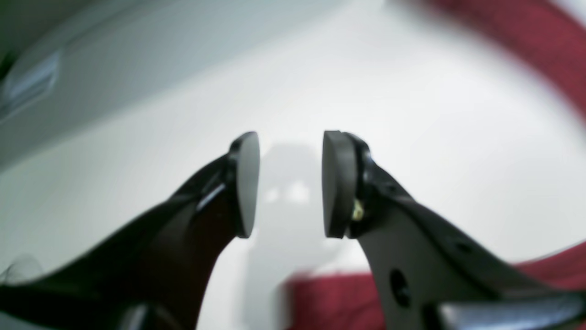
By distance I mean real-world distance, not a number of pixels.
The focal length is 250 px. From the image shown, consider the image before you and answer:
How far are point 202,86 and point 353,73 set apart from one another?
197mm

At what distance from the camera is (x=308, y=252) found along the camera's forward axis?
257mm

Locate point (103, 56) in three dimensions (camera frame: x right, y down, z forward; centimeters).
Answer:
(-31.0, -17.8, 39.2)

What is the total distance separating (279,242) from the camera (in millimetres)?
266

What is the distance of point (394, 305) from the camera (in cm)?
7.6

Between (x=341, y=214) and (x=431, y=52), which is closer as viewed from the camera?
(x=341, y=214)

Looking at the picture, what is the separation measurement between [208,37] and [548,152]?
16.36 inches

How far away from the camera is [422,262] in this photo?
0.063 m

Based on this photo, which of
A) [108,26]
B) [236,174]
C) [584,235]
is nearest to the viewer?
[236,174]

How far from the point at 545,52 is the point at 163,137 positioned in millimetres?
440

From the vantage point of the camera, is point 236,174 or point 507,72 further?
point 507,72

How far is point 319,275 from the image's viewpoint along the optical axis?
0.819ft

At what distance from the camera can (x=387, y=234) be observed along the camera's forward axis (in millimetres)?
80

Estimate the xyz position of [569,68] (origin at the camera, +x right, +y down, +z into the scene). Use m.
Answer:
(0.265, -0.097, 0.237)

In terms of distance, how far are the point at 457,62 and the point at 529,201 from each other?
155 mm

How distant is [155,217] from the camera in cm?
6.7

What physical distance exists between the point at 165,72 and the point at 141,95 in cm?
4.7

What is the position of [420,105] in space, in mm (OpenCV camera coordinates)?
(131, -66, 265)

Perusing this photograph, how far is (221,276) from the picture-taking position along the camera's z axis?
26.9cm

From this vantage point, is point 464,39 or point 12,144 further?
point 12,144

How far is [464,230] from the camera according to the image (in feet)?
0.758

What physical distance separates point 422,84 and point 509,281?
0.872 feet

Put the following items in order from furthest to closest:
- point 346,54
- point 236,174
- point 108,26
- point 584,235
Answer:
point 108,26 → point 346,54 → point 584,235 → point 236,174
